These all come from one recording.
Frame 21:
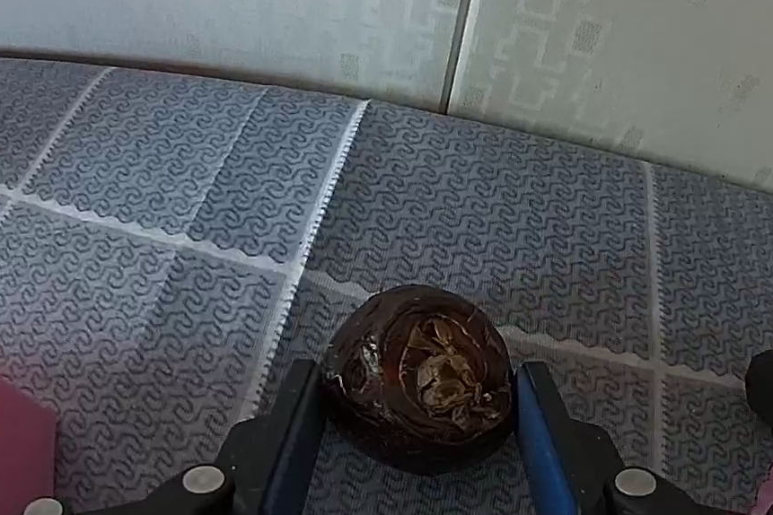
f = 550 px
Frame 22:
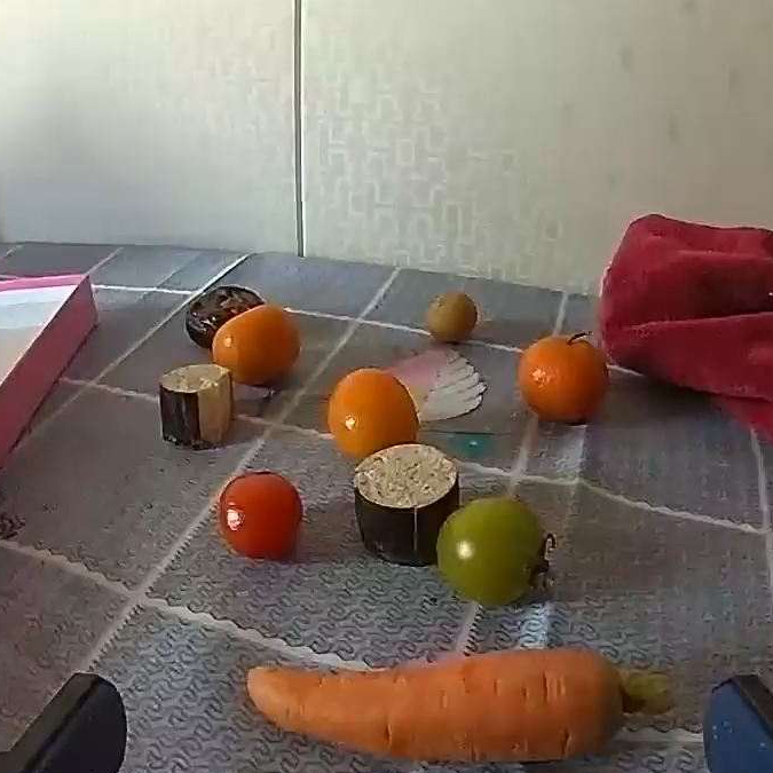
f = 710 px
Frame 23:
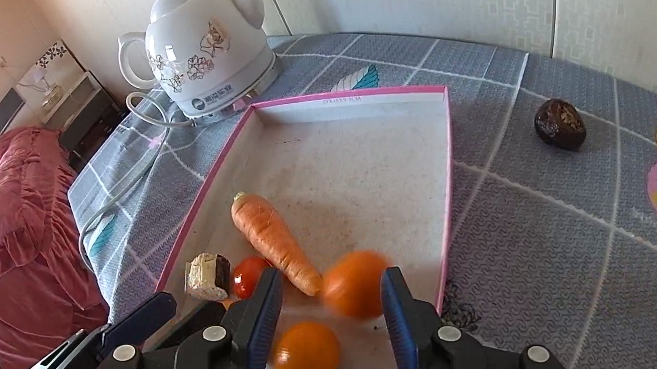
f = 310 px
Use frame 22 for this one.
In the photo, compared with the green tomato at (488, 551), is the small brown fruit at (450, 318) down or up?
Up.
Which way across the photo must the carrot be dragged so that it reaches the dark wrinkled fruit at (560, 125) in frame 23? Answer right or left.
Right.
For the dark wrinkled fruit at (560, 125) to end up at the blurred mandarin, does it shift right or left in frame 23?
Left.
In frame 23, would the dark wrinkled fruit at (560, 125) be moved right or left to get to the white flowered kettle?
Left.
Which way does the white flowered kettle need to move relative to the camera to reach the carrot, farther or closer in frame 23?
Closer.
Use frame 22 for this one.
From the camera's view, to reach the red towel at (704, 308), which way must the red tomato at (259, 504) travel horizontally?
Right.
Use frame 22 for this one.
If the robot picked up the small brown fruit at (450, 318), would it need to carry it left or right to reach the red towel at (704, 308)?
Right.
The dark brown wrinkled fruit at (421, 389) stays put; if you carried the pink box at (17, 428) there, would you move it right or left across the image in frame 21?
Right.
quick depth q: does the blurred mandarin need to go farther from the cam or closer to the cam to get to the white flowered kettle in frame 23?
Farther.
